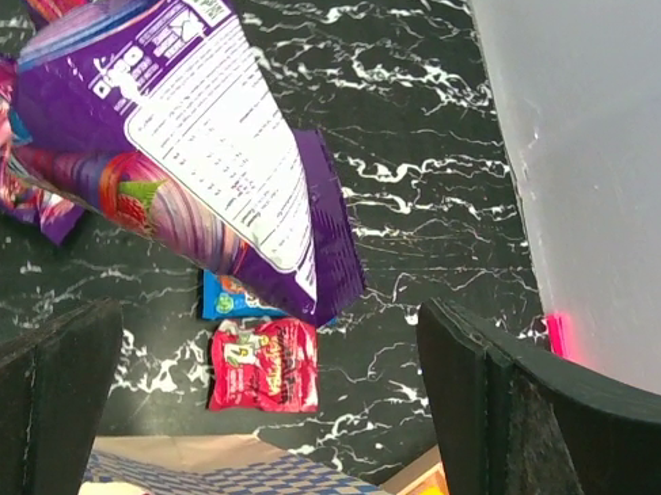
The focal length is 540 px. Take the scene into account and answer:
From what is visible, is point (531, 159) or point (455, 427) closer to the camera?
point (455, 427)

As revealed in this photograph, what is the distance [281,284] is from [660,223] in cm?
55.4

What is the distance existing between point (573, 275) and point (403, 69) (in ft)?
1.09

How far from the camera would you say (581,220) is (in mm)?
657

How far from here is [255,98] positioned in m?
0.16

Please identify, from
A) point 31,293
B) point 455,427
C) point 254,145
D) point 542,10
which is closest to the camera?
point 455,427

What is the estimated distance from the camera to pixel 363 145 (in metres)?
0.63

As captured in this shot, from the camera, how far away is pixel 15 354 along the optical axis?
9.2 centimetres

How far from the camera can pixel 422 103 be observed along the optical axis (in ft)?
2.27

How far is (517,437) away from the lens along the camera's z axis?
0.09 metres

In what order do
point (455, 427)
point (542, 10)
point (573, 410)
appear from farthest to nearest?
point (542, 10) > point (455, 427) > point (573, 410)

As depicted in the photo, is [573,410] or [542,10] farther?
[542,10]

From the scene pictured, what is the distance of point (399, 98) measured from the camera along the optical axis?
0.68 metres

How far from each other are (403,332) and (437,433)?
0.45 metres

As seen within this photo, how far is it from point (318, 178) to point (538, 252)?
1.886 feet

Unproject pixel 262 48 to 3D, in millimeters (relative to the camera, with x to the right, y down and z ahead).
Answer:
(-79, -231, 614)

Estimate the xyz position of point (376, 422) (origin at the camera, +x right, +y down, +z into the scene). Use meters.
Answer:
(0.045, 0.174, 0.534)

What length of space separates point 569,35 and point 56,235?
63.0 cm

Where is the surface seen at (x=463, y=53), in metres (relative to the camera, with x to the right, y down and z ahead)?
(0.185, -0.271, 0.755)

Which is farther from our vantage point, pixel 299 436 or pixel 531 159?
pixel 531 159

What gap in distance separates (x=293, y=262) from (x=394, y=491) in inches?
15.63

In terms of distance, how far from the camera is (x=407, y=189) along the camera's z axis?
0.64m

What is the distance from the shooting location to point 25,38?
49.9 cm
